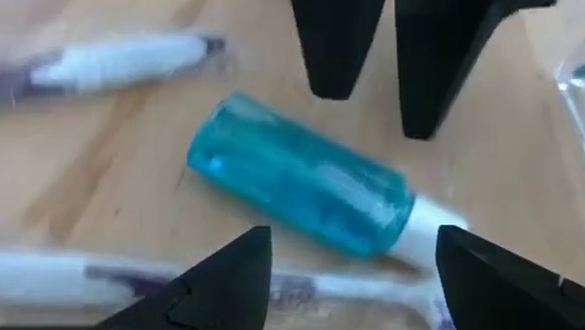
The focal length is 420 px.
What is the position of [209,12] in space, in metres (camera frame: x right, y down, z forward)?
(-0.037, -0.069, 0.193)

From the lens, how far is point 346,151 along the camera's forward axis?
141 mm

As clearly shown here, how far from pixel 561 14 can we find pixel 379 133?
0.720ft

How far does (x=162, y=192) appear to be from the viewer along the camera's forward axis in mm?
134

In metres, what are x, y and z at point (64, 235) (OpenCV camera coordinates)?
(-0.063, 0.020, 0.119)

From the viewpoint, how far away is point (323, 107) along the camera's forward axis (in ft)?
0.58

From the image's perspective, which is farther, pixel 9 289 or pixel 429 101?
pixel 429 101

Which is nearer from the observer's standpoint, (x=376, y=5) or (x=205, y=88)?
(x=376, y=5)

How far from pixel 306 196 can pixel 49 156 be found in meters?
0.08

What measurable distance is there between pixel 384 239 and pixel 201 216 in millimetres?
58

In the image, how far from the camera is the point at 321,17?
0.11 metres

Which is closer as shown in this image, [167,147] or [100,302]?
[100,302]

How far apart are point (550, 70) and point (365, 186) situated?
0.18 metres

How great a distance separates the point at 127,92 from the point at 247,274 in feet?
0.33

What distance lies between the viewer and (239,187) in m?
0.13

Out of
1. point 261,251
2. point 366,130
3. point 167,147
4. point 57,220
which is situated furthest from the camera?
point 366,130

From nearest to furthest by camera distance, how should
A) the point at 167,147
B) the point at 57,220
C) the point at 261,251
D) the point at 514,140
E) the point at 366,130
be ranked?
the point at 261,251 → the point at 57,220 → the point at 167,147 → the point at 366,130 → the point at 514,140

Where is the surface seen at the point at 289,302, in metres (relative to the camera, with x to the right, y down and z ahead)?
(-0.001, 0.040, 0.122)

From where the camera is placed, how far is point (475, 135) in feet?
0.62

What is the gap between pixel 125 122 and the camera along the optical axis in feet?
0.48

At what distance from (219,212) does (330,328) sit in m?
0.05

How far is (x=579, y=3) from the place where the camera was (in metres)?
0.32

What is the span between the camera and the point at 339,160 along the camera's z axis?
0.14 metres
